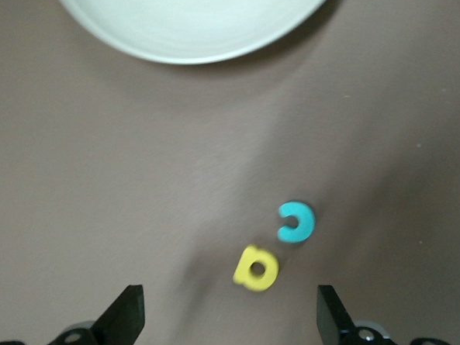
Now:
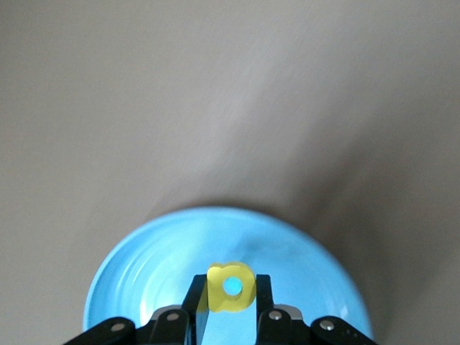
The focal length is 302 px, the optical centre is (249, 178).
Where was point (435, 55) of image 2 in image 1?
[206, 272]
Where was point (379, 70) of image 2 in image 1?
[160, 282]
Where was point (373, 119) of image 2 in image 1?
[156, 326]
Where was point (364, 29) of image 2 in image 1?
[146, 244]
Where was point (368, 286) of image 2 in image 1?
out of view
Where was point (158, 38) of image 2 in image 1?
out of view
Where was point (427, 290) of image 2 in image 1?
out of view
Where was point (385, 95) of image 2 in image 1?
[166, 305]
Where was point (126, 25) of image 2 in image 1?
out of view
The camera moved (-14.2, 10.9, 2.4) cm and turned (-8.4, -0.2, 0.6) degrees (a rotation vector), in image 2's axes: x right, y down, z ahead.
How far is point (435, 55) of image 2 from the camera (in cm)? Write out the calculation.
Same point in image 1: (206, 272)
Lens distortion: small
Corrected for the turn = (206, 272) rotated by (8.4, 0.2, -0.6) degrees = (209, 226)
Disparity in x = 209 - 435 = -226 px
Pixels from centre = 209 - 249 = -40 px
Depth = (focal length × move right - pixels from centre × move ahead) / disparity = (302 × (-14.2) - (-40) × 2.4) / (-226) = (-4288.4 - (-96)) / (-226) = -4192.4 / (-226) = 18.6 cm
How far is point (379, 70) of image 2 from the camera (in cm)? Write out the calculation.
Same point in image 1: (160, 282)
Lens distortion: small
Corrected for the turn = (160, 282) rotated by (8.4, 0.2, -0.6) degrees = (165, 235)
Disparity in x = 165 - 379 = -214 px
Pixels from centre = 165 - 249 = -84 px
Depth = (focal length × move right - pixels from centre × move ahead) / disparity = (302 × (-14.2) - (-84) × 2.4) / (-214) = (-4288.4 - (-201.6)) / (-214) = -4086.8 / (-214) = 19.1 cm
